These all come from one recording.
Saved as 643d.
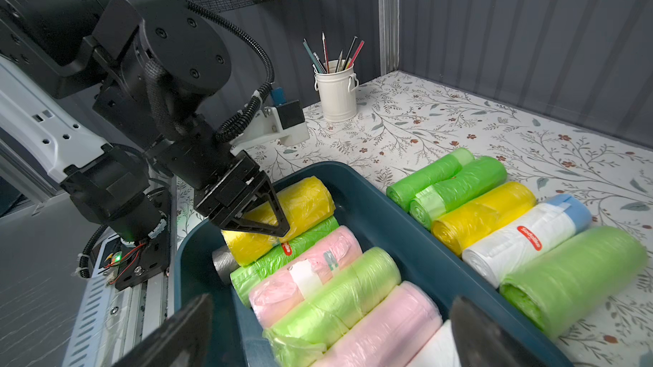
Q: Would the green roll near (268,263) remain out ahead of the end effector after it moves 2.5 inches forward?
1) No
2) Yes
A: 2
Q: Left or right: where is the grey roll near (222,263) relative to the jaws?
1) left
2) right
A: 1
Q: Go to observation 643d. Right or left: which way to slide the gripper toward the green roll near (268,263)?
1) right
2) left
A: 2
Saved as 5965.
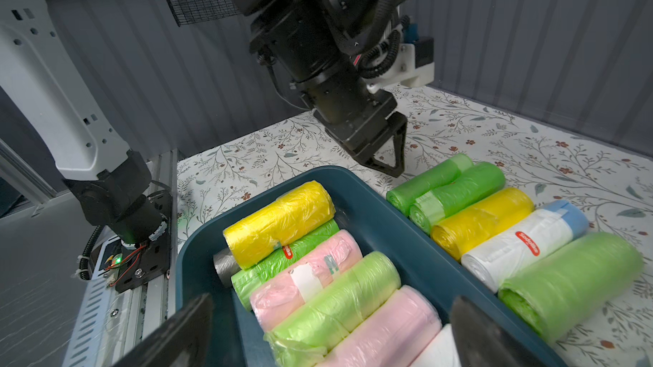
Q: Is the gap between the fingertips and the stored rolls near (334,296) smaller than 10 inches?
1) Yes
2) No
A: 1
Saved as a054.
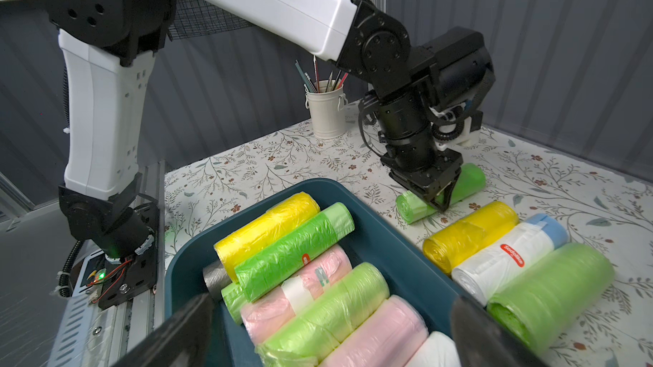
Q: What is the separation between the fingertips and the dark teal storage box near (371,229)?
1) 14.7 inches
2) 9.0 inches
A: 2
